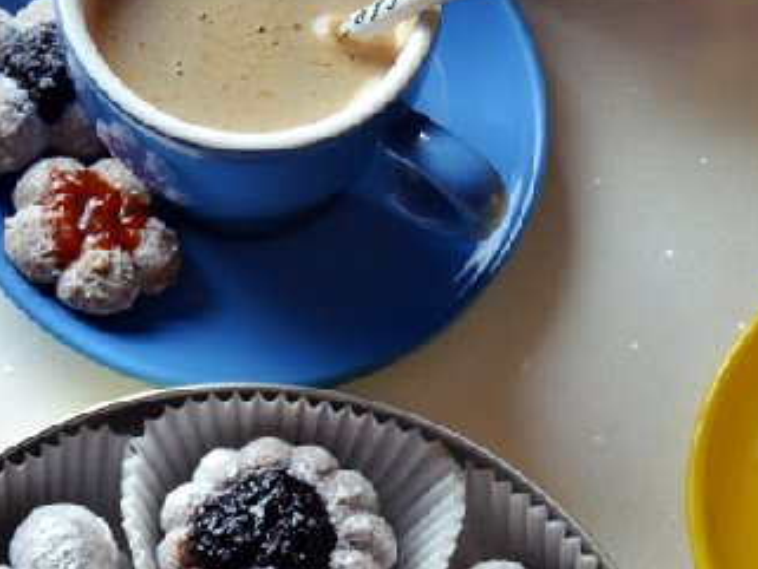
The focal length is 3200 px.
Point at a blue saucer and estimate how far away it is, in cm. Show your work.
Pixel: (312, 263)
Opposite edges: (1, 286), (539, 173)
Apparent size = sqrt((539 - 1)^2 + (286 - 173)^2) = 550 px
Real size ≈ 13.1 cm
Distance from the camera = focal length * real size / apparent size = 3200 * 13.1 / 550 = 76.2 cm
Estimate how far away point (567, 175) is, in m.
0.794
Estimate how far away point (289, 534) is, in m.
0.725
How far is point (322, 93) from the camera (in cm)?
72.8
